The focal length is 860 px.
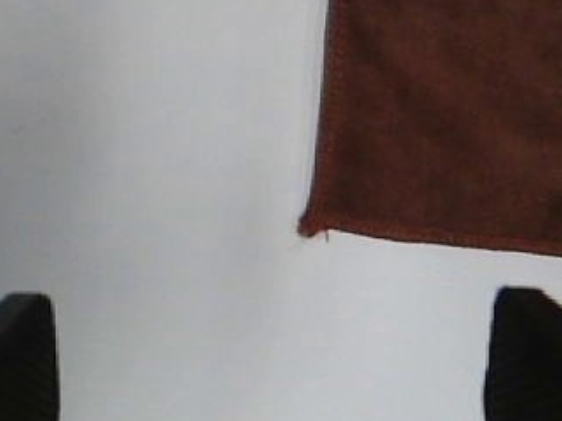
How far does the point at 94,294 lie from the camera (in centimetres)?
23.5

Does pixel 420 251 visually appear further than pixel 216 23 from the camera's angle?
Yes

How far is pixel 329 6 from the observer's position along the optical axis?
26.1cm

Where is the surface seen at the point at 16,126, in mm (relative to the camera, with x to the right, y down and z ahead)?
(-69, -22, 224)

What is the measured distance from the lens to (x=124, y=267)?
9.36 inches

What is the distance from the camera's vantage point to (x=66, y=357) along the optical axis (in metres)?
0.232

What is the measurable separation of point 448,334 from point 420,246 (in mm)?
31

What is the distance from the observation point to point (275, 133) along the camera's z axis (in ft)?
0.837

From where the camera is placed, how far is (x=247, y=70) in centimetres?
25.0

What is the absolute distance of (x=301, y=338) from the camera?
10.33 inches

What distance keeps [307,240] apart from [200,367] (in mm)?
48

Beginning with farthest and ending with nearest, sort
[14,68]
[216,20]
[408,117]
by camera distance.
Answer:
[408,117] > [216,20] > [14,68]

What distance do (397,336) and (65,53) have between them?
134 millimetres

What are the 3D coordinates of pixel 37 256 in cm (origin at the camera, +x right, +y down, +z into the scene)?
(-6.4, 1.2, 22.8)

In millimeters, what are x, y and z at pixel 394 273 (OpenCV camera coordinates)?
(36, 20, 275)

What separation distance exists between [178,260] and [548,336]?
0.503 feet

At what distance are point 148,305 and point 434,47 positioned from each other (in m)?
0.122

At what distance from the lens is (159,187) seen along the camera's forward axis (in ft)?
0.789

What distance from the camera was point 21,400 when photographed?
106 millimetres

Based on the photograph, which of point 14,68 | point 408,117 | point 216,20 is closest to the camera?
point 14,68

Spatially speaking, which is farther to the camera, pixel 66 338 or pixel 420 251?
pixel 420 251

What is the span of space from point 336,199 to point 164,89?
0.063 metres
